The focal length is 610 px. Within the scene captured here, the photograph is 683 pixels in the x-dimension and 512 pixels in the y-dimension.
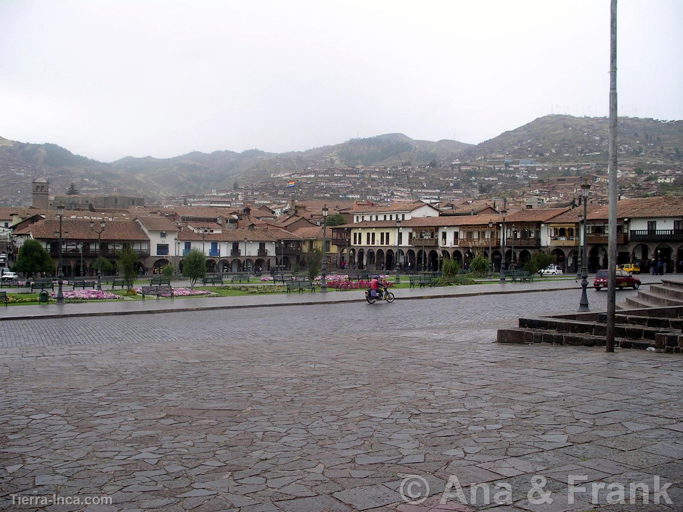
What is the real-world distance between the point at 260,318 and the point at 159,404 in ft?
37.7

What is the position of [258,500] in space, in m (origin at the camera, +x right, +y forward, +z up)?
(-0.56, 4.04, -1.63)

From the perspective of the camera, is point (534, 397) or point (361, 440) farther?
point (534, 397)

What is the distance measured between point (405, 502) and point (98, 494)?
2117mm

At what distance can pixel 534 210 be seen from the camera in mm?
64500

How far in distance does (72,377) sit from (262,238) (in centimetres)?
6393

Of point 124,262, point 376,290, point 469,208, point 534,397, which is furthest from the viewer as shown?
point 469,208

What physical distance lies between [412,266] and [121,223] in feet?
109

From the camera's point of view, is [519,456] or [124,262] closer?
[519,456]

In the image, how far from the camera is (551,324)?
11.4m

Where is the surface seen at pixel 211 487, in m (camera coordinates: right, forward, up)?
(-0.92, 4.28, -1.64)

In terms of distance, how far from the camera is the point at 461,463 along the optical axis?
4.66 metres

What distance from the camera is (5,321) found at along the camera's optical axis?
1789cm

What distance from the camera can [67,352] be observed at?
11.2 metres

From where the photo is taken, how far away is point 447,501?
3.97 metres

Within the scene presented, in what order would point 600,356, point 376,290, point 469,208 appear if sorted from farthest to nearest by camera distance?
point 469,208, point 376,290, point 600,356

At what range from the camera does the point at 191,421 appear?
5.99m

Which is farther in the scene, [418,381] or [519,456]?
[418,381]

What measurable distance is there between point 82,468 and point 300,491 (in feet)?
5.94

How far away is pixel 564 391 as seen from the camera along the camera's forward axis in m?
6.91

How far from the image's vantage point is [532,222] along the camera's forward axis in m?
60.5

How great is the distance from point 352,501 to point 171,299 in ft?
74.4

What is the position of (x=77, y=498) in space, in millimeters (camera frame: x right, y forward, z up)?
(-1799, 4133, -1657)
